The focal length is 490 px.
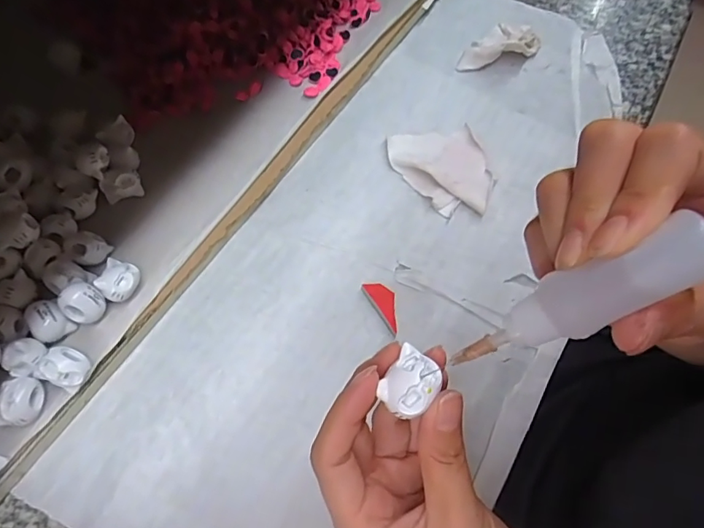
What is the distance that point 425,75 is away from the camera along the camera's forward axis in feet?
1.40

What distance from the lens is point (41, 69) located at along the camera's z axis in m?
0.39

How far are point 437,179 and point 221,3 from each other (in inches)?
8.85

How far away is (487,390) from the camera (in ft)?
1.00

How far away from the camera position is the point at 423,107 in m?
0.40

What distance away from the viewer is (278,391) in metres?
0.30

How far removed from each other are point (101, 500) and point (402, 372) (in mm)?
202

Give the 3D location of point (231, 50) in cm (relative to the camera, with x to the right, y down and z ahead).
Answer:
(-9.7, -17.1, 39.3)

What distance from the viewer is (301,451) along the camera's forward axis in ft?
0.94

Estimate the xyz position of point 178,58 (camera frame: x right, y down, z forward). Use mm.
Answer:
(-137, -162, 384)

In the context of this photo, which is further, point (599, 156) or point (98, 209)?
point (98, 209)

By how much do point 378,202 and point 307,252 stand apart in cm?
6.5

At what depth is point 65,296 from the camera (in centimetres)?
28.5

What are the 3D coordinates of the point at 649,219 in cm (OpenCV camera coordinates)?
(8.6, -1.3, 14.2)

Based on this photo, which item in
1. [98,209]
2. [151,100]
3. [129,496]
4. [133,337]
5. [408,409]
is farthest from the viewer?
[151,100]

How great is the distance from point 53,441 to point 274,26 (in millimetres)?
334

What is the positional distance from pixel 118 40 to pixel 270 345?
0.28 m

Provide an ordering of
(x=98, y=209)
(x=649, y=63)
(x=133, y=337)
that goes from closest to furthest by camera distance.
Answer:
(x=133, y=337)
(x=98, y=209)
(x=649, y=63)

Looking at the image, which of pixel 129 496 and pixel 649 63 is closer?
pixel 129 496

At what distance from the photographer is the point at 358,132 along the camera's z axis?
15.12 inches

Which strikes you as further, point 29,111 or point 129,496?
point 29,111

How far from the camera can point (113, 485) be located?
0.28 meters

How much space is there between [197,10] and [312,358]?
291 millimetres
